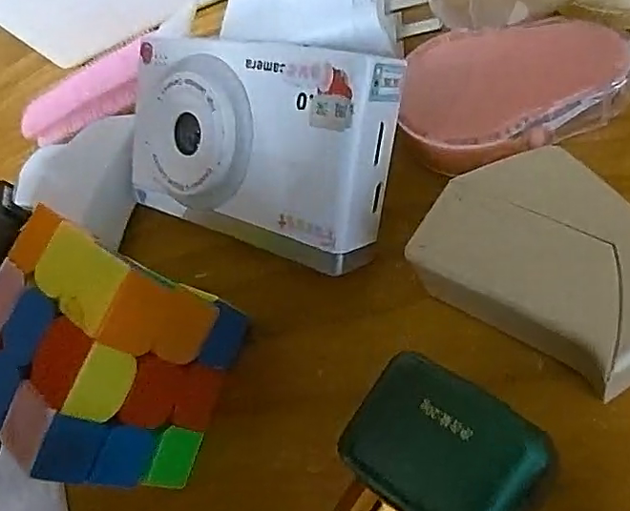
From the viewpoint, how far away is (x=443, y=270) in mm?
150

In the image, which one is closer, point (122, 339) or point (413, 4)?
point (122, 339)

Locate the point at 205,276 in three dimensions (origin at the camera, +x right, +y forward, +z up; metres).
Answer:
(-0.039, 0.210, -0.007)

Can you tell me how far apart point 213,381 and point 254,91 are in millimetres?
86

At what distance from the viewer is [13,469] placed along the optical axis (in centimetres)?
16.1

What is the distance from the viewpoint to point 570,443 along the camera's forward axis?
135 mm

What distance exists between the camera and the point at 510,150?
169mm

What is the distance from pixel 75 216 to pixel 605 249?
18.4 centimetres

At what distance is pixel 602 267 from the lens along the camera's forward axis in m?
0.133

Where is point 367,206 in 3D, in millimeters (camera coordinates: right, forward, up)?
(14, 164, 14)

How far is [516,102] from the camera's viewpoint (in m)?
0.171

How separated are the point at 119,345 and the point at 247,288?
2.79 inches

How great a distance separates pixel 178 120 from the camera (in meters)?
0.193

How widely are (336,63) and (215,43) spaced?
0.046 metres

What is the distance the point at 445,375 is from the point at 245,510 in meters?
0.092

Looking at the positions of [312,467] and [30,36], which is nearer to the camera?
[312,467]

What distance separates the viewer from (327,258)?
0.170 meters

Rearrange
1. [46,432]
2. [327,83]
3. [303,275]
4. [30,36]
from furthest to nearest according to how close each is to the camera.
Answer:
[30,36]
[303,275]
[327,83]
[46,432]

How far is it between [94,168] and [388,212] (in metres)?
0.121

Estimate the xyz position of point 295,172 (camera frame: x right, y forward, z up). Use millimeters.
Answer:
(-6, 168, 24)

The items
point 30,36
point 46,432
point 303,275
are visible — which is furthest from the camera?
point 30,36

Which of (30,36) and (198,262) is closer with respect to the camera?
(198,262)

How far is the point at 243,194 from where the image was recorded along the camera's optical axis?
0.179 metres
